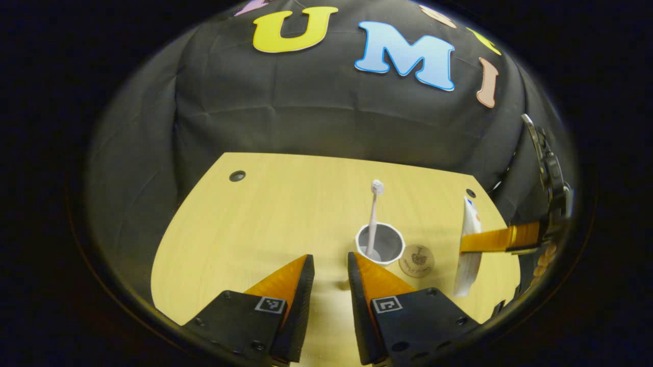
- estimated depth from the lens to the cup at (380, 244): 296 mm
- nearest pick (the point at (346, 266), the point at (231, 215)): the point at (346, 266)
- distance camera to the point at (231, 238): 330 mm
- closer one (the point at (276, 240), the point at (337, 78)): the point at (276, 240)
